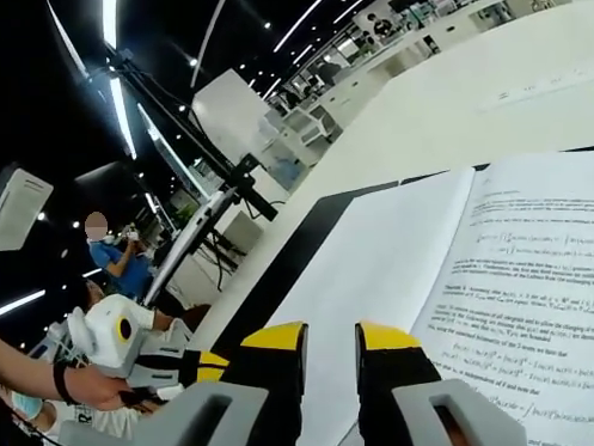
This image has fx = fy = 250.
<question>Range to the spot at (386, 2)? [metres]</question>
<answer>3.525 meters.</answer>
<question>How far into the scene is the spot at (312, 379), counting from the camera? [metres]</question>
<answer>0.165 meters.</answer>
<question>Could you estimate how far the spot at (397, 243) is from the camera? [metres]</question>
<answer>0.205 meters.</answer>
<question>Estimate how far from the lens the spot at (298, 209) is. [metres]</question>
<answer>0.494 meters.</answer>
<question>Distance, the spot at (350, 359) to the spot at (312, 379)? [metres]</question>
<answer>0.037 meters.</answer>
<question>Is it the spot at (343, 114) or the spot at (350, 359) that's closer to the camera?</question>
<answer>The spot at (350, 359).</answer>
